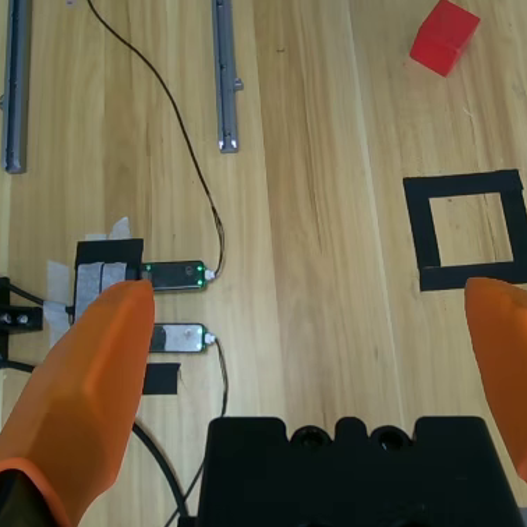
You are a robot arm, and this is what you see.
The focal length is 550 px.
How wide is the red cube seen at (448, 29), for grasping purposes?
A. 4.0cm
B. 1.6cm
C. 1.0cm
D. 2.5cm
A.
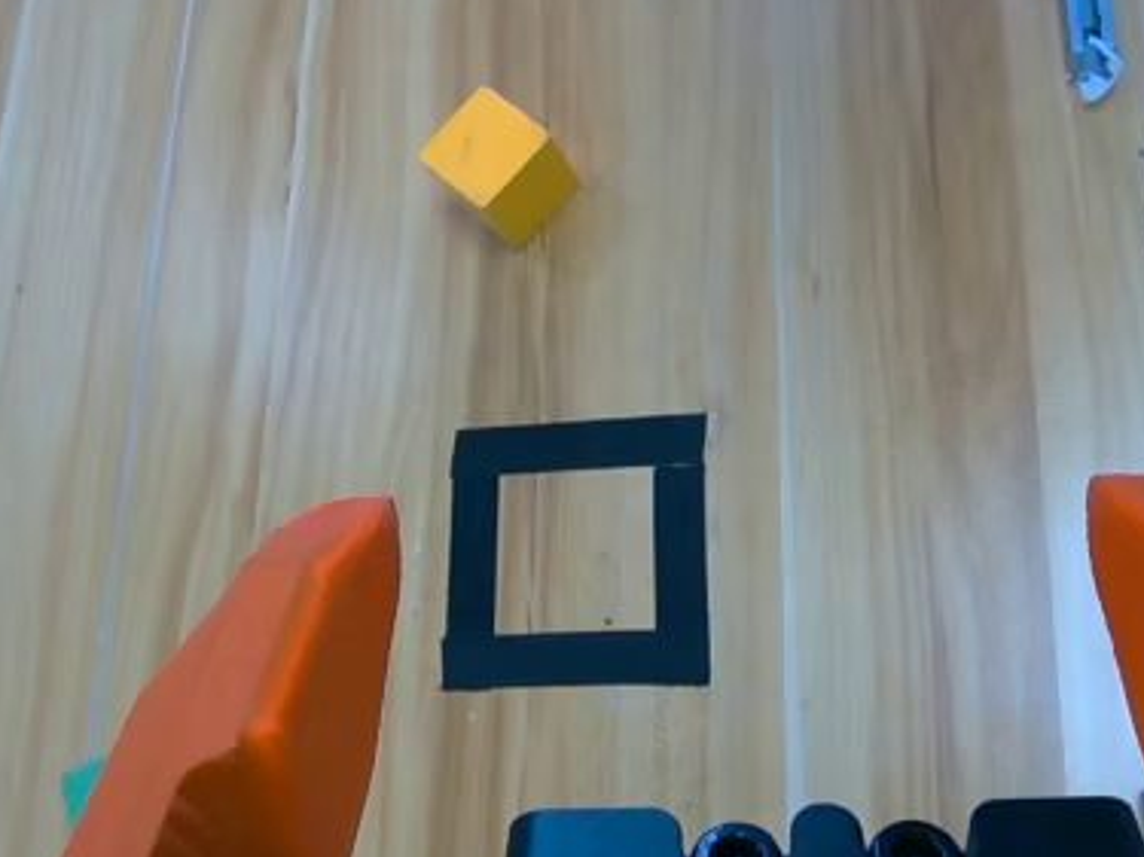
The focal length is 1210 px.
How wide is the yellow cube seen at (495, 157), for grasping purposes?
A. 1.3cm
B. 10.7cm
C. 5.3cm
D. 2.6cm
C.
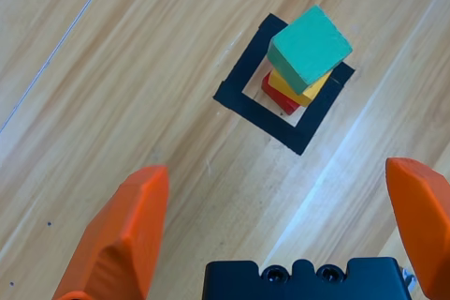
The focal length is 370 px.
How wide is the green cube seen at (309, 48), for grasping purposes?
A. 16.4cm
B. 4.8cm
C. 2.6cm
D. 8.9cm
B.
